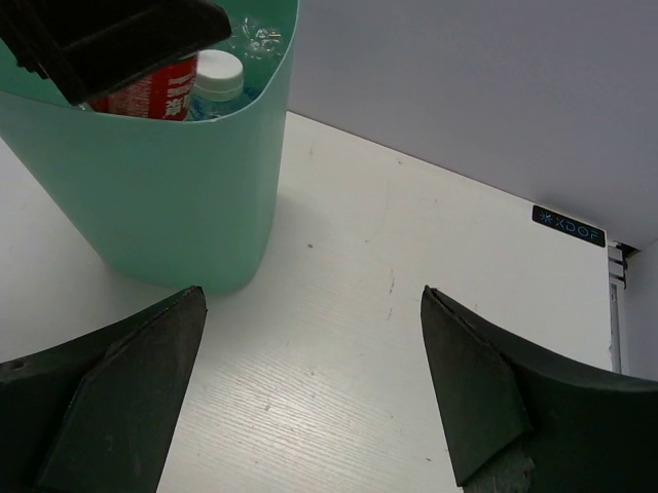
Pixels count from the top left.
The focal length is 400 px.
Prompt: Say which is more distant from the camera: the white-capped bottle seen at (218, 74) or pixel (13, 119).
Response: Measured from the camera, the farther of the white-capped bottle seen at (218, 74) and pixel (13, 119) is the white-capped bottle seen at (218, 74).

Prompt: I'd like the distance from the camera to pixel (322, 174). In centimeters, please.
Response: The distance from the camera to pixel (322, 174) is 57.2 centimeters.

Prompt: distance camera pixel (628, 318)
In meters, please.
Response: Pixel (628, 318) has a depth from the camera of 0.541 meters.

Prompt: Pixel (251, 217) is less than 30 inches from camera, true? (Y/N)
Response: Y

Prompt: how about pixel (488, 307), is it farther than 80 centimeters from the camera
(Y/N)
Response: N

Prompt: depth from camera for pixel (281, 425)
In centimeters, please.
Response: Pixel (281, 425) appears at a camera distance of 39.1 centimeters.

